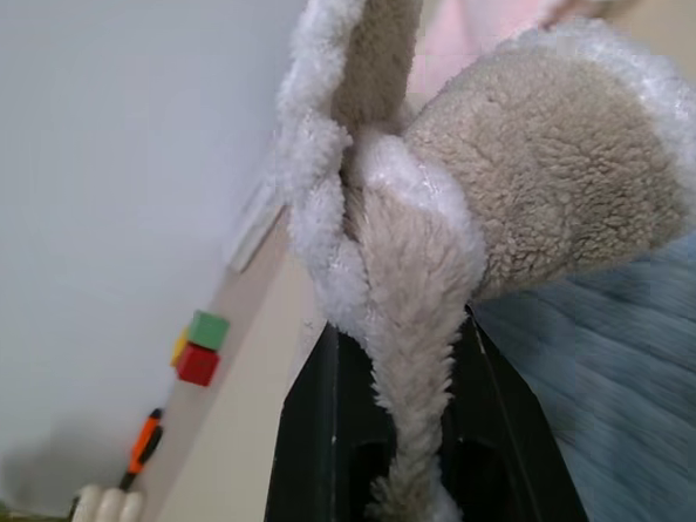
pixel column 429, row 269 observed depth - 6 centimeters
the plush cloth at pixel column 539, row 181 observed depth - 7 centimeters
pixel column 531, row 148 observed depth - 7 centimeters
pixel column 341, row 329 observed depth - 6 centimeters
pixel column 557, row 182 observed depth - 7 centimeters
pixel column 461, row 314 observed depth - 6 centimeters
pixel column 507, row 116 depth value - 7 centimeters
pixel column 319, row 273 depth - 6 centimeters
